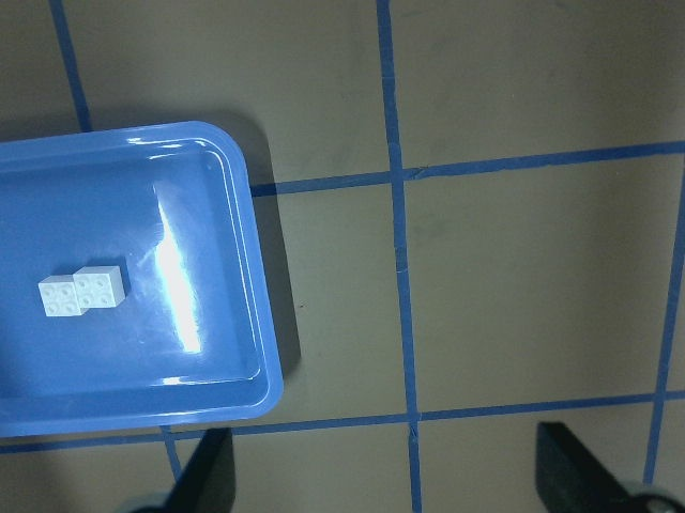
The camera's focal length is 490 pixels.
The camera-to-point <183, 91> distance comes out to 387 millimetres.
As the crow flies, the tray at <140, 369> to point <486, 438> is 345 millimetres.
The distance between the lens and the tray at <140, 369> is 471 millimetres.
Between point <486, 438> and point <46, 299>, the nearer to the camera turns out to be point <46, 299>.
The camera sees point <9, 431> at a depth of 462 millimetres.
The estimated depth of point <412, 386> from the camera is 476 millimetres.
